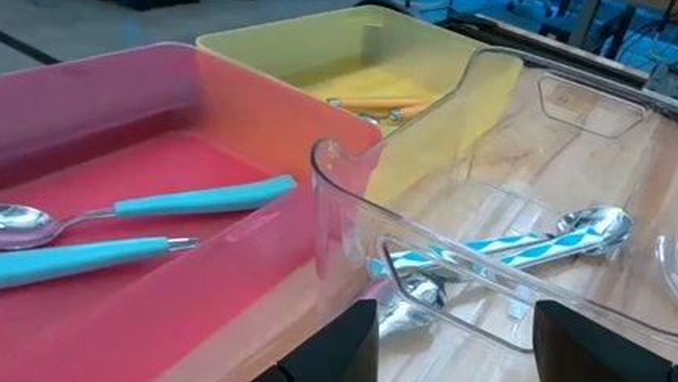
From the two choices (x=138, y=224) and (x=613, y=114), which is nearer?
(x=138, y=224)

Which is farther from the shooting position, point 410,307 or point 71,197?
point 71,197

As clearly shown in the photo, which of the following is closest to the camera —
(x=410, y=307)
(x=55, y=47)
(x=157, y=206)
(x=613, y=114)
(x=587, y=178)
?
(x=410, y=307)

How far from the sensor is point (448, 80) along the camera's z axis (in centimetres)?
54.2

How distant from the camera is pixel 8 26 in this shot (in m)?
2.512

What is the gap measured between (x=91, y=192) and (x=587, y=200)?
36.4 cm

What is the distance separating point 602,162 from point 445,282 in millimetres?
277

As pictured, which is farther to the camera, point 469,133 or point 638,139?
point 638,139

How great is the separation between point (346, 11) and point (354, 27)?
0.022m

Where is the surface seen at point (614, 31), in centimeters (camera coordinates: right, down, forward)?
(147.0, -85.8, 265.4)

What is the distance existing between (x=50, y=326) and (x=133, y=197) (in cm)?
10.8

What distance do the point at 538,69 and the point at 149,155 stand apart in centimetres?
51.4

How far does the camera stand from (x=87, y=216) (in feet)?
1.020

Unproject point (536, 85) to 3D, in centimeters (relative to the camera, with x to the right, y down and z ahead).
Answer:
(24.4, -13.1, 62.5)

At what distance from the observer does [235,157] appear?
0.395 meters

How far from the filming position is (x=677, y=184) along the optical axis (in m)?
0.460

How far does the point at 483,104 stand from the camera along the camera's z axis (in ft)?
1.463

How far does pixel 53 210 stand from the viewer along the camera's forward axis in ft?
1.056

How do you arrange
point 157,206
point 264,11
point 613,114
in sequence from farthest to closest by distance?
point 264,11
point 613,114
point 157,206

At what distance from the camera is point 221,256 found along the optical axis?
0.764 ft

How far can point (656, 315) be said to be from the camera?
30.2 centimetres

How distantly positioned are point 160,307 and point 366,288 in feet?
0.293

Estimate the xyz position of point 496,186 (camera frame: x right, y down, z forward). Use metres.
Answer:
(0.129, -0.004, 0.412)
